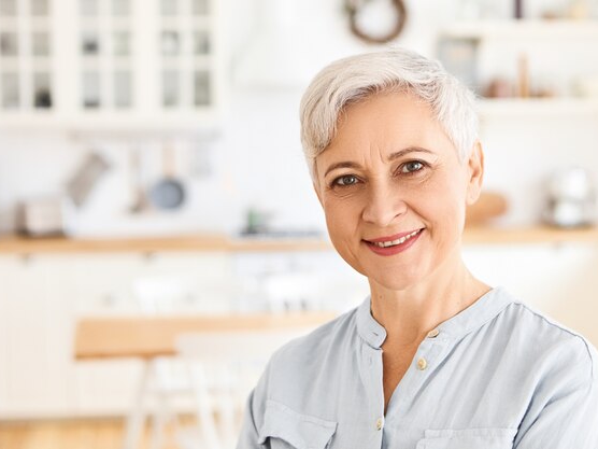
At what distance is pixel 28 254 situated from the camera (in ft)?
16.1

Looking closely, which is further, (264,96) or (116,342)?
(264,96)

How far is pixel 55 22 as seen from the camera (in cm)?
510

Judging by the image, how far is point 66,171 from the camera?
216 inches

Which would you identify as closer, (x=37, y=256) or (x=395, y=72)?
(x=395, y=72)

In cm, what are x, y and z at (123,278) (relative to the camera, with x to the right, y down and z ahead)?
(-88, 27, 496)

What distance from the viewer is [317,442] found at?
1.48 metres

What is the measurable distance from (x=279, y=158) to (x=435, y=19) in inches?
46.5

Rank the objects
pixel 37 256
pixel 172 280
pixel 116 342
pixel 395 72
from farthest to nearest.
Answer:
pixel 37 256 > pixel 172 280 > pixel 116 342 > pixel 395 72

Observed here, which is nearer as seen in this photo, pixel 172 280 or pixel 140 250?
pixel 172 280

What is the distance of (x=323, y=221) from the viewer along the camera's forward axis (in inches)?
220

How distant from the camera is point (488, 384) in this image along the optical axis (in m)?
1.34

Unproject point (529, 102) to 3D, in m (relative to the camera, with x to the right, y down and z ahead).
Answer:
(1.26, -0.67, 5.43)

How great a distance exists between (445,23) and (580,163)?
3.68 ft

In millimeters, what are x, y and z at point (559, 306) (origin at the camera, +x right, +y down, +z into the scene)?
(1360, 426, 5161)

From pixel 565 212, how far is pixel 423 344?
413cm

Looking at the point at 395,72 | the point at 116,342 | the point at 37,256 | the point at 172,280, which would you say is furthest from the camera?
the point at 37,256

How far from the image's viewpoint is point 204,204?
555cm

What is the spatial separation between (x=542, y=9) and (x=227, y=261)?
234 cm

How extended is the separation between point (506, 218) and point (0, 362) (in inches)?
112

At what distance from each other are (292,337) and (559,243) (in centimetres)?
259

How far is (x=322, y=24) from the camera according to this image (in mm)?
5534

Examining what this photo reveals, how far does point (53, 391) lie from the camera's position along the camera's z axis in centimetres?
496
